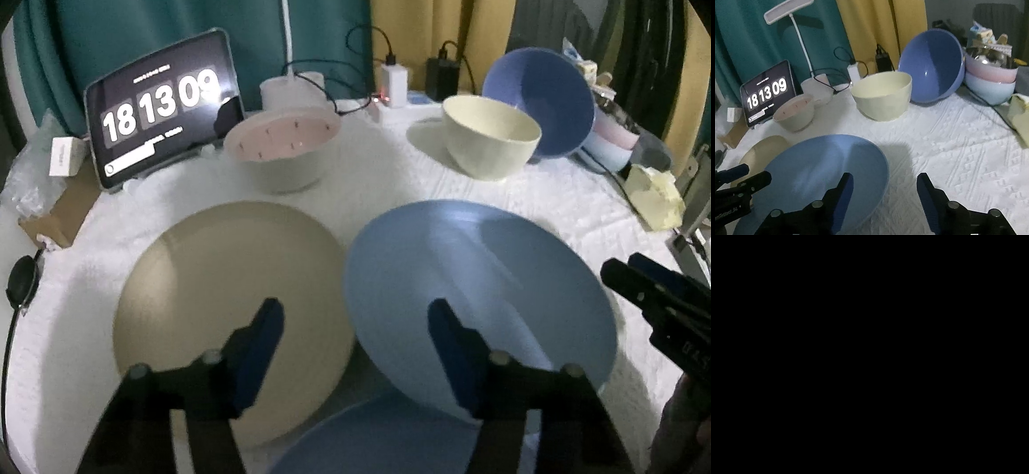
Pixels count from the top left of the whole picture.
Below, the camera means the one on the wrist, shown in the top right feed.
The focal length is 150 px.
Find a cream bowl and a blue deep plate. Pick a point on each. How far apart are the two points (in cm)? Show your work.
Cream bowl: pixel (883, 96), depth ≈ 23.0 cm
Blue deep plate: pixel (822, 171), depth ≈ 21.6 cm
Gap in the image plane ≈ 15.1 cm
Depth gap = 23.0 − 21.6 = 1.4 cm
Distance = √(gap in the image plane² + depth gap²) = √(15.1² + 1.4²) = 15.2 cm
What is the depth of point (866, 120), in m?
0.304
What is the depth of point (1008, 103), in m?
0.240
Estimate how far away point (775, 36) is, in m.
0.332
